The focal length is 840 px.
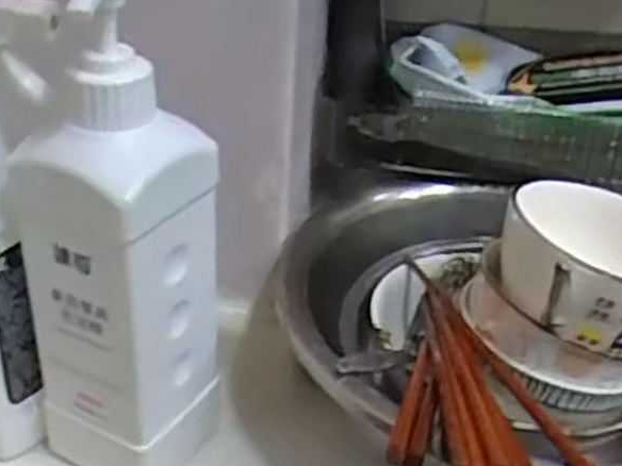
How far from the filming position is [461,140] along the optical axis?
1.888 ft

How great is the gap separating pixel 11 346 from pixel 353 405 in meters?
0.191

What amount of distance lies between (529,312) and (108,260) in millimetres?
225

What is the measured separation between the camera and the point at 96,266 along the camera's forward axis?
398mm

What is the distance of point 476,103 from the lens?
554 millimetres

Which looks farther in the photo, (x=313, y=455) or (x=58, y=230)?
(x=313, y=455)

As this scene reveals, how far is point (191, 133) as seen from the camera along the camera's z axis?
411 millimetres

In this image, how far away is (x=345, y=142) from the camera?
59.5 centimetres

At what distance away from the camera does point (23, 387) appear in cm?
47.6

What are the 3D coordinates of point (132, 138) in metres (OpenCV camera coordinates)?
(-0.083, -0.044, 0.390)

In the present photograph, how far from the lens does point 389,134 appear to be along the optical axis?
1.932 feet

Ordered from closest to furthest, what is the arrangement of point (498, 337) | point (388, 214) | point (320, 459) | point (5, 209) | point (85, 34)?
point (85, 34) → point (5, 209) → point (498, 337) → point (320, 459) → point (388, 214)

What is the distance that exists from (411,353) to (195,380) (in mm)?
124

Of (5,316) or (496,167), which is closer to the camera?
(5,316)

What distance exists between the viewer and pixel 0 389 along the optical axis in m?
0.466

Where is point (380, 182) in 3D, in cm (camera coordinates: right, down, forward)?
(5.0, -3.6, 60.4)

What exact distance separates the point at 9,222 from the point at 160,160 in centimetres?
8.6

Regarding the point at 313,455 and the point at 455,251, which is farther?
the point at 455,251

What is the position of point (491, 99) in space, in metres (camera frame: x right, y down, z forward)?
(0.117, -0.086, 0.552)

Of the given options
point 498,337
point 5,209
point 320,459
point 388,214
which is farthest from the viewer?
point 388,214

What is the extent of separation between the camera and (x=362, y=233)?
576 millimetres

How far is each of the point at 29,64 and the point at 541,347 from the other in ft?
0.973

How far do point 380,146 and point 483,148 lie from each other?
0.069 m
